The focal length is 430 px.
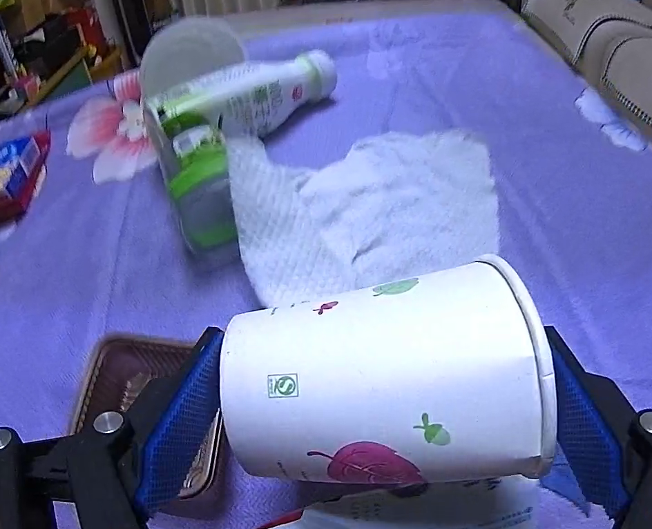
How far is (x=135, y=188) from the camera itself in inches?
11.32

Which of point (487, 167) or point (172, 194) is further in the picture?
point (487, 167)

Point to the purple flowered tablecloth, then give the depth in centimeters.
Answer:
(619, 199), 23.2 centimeters

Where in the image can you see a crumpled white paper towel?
[378, 199]

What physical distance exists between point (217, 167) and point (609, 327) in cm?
21.8

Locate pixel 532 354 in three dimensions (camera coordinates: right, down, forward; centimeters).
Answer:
(4.6, 2.1, 8.7)

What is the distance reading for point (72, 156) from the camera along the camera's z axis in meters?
0.329

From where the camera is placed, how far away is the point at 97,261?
0.812ft

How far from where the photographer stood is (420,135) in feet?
0.947

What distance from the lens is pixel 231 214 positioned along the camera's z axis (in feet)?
0.726

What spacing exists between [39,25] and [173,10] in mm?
1071

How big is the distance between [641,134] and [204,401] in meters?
0.364

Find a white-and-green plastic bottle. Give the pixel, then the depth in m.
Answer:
[268, 94], 0.280 m

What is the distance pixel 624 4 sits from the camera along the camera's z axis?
1.171 metres

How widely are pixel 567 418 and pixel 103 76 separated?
7.715 feet

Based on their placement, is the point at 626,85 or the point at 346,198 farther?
the point at 626,85

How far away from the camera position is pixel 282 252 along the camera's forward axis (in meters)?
0.199

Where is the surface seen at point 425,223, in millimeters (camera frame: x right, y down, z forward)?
(56, -23, 236)

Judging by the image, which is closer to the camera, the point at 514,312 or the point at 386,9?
the point at 514,312

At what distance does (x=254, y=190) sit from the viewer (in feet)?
0.665
